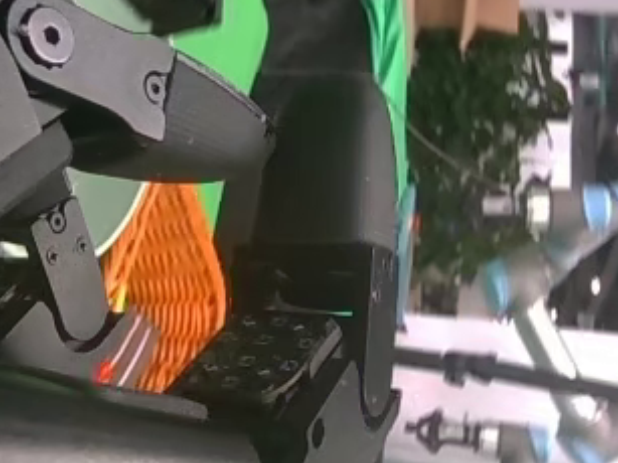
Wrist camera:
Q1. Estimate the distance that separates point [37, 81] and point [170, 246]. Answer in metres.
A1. about 0.388 m

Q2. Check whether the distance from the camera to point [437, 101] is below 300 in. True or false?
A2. true

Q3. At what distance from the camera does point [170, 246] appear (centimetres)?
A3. about 49.8 cm

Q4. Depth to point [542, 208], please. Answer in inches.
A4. about 52.1 in

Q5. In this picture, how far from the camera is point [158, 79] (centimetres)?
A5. about 13.6 cm

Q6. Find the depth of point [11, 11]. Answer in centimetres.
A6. about 11.1 cm

